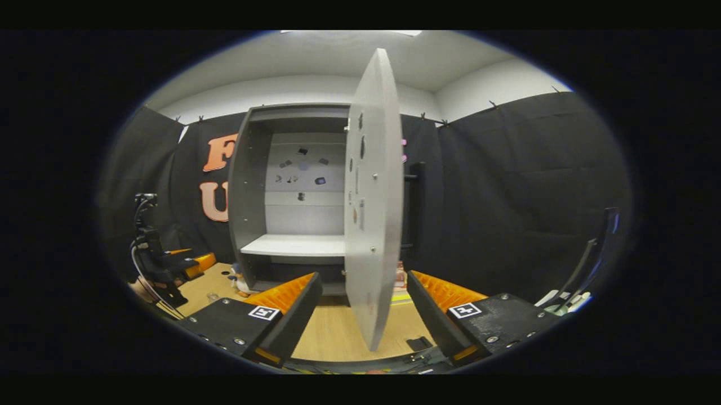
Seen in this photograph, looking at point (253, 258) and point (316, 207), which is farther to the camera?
point (316, 207)

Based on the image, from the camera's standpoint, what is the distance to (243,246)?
0.724 ft

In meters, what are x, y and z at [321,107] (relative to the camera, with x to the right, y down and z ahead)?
(-0.070, -0.198, 0.263)

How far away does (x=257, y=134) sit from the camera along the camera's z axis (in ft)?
0.843

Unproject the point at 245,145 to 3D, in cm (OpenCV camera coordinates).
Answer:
(-17.9, -10.8, 21.9)

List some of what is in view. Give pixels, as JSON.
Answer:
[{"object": "door", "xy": [374, 197]}]

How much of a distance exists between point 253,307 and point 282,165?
0.339 meters

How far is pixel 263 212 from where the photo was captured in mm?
322

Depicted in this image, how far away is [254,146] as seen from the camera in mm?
256

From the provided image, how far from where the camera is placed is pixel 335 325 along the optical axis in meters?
0.218

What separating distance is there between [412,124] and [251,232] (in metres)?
1.271

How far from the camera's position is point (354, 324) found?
0.732 feet

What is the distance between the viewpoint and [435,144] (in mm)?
1135

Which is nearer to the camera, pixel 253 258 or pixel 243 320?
pixel 243 320

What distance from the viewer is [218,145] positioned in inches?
16.60

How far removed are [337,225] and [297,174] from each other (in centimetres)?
14.9

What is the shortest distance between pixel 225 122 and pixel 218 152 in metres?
0.132

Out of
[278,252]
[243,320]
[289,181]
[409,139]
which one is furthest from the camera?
[409,139]
